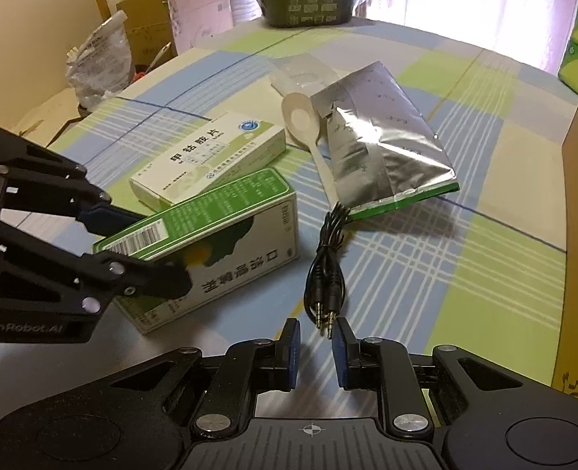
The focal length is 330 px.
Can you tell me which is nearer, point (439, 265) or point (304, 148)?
point (439, 265)

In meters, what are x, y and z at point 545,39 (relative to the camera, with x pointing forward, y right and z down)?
(0.861, 0.986, -0.785)

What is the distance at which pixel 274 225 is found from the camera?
0.185 m

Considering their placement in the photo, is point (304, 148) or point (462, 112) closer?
point (304, 148)

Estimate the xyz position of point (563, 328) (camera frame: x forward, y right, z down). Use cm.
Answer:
(15.5, 17.3, 5.9)

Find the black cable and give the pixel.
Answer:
(324, 266)

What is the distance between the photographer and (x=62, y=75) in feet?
3.972

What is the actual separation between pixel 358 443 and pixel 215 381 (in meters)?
0.037

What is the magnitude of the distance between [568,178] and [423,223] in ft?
0.569

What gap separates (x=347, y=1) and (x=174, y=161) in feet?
1.556

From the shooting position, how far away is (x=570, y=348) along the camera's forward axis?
134mm

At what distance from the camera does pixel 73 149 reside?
346 millimetres

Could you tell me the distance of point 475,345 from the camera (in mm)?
166

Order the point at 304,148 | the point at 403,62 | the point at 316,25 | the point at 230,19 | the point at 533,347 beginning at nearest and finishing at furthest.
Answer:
the point at 533,347 → the point at 304,148 → the point at 403,62 → the point at 316,25 → the point at 230,19

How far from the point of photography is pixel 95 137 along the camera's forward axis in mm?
354

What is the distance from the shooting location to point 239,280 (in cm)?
20.1

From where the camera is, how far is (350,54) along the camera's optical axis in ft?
1.424

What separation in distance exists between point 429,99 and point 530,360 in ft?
0.979
